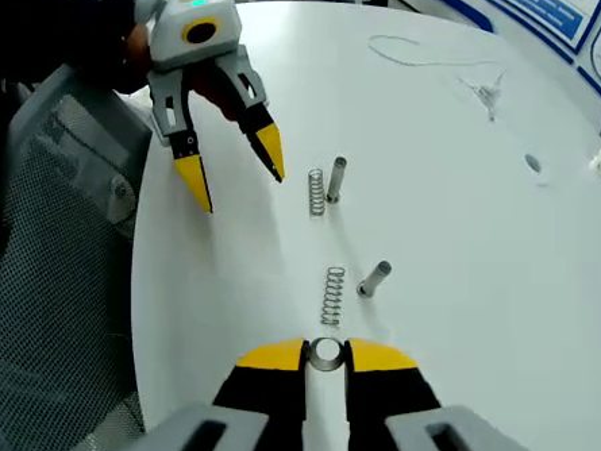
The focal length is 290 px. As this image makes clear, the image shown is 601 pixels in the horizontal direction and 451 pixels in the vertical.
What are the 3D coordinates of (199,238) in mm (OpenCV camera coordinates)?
(-102, 14, 274)

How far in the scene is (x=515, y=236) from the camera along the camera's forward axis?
0.29 m

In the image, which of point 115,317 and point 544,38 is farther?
point 544,38

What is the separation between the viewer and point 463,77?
1.584 ft

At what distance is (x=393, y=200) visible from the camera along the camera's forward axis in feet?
1.01

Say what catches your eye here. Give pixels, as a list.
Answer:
- ring [323,351]

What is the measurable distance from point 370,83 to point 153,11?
37.4cm

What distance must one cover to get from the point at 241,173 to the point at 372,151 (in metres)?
0.16

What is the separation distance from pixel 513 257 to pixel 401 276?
0.16m

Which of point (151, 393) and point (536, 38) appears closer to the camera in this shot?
point (151, 393)

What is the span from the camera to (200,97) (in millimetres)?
385

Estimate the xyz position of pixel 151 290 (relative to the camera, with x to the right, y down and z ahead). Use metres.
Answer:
(-0.144, 0.064, 0.244)

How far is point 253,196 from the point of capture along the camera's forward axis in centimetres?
30.1

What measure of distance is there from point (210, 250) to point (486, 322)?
29.2 centimetres

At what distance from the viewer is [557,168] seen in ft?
1.21

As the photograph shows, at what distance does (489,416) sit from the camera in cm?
18.8

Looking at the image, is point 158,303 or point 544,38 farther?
point 544,38

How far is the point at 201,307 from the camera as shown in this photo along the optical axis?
0.24m
